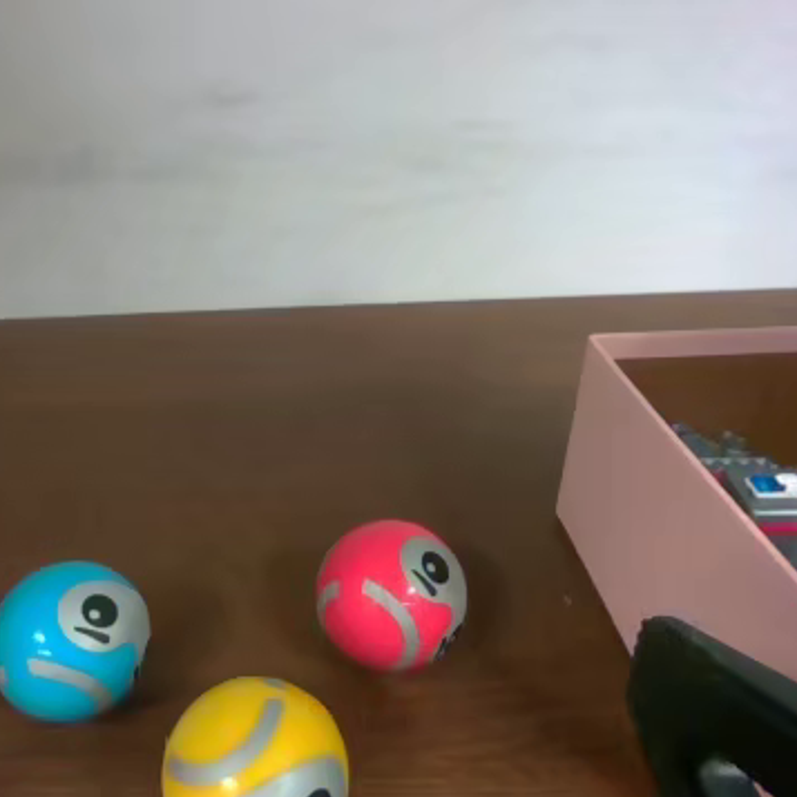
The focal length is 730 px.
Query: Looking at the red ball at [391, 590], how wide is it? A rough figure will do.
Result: 6 cm
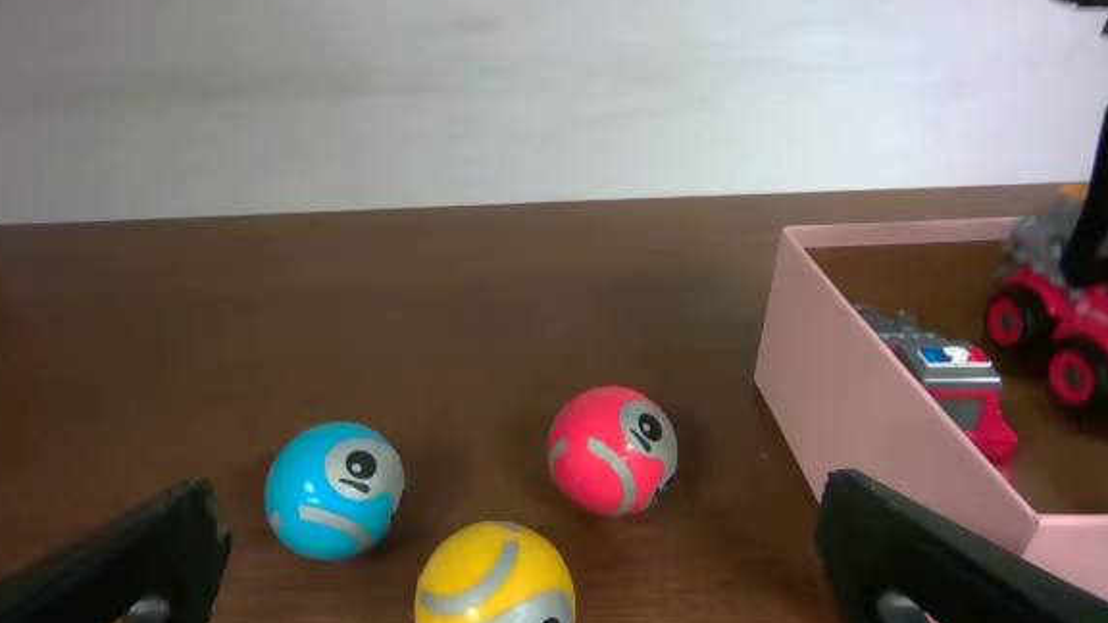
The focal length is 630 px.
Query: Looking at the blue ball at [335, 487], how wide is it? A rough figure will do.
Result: 5 cm
